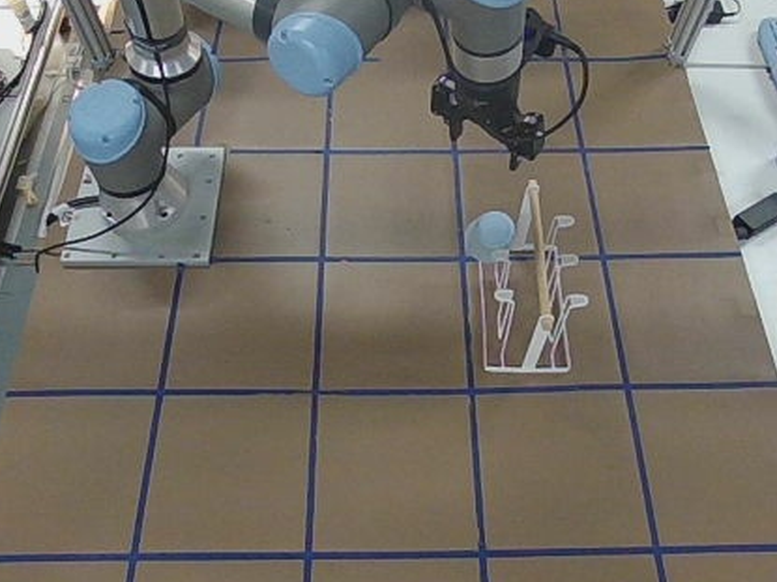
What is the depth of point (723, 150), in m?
1.390
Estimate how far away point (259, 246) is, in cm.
119.5
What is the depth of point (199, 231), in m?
1.197
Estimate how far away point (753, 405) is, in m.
1.048
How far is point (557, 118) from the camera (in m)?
1.339
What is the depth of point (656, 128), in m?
1.321
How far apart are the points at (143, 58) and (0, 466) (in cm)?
63.9
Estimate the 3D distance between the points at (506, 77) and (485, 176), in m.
0.530
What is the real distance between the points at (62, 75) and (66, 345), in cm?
179.3
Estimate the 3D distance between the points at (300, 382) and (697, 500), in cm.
60.1
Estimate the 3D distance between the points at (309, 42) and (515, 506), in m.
0.688
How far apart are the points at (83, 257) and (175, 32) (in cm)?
41.4
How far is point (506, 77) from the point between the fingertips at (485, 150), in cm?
18.5
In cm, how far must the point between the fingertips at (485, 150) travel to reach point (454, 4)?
27.5
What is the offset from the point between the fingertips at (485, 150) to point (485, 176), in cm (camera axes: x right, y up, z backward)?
4.9, 2.3, -34.7
